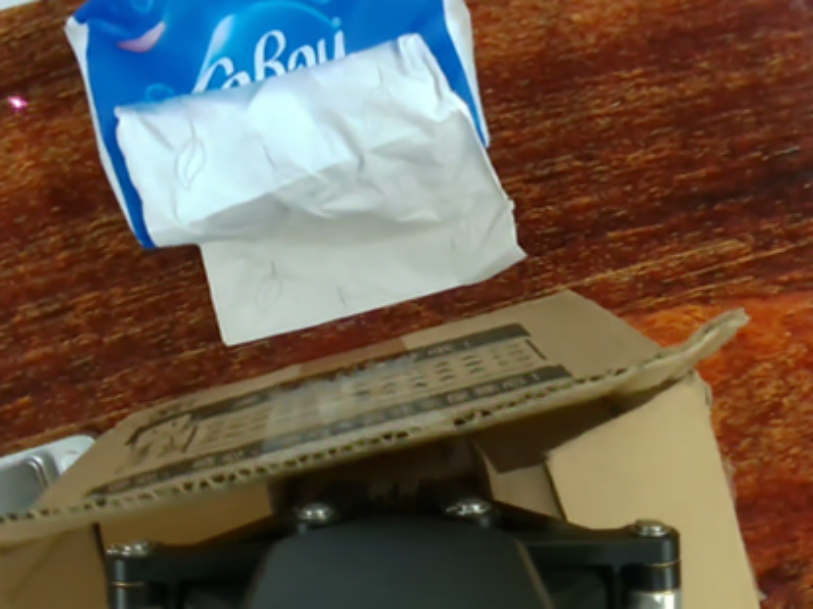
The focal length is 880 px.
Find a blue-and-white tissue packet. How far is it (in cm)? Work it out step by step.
Location: (277, 67)
Edge pixels: (109, 180), (477, 94)
Size in pixels = √((477 - 109)² + (180 - 94)²) = 378 px
True size ≈ 14.5 cm
Depth = focal length · true size / size in pixels = 880 · 14.5 / 378 = 33.8 cm
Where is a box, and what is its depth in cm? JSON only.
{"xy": [529, 392], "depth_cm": 20.1}
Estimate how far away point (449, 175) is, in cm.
35.0
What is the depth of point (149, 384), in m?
0.391
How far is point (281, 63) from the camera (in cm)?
32.8
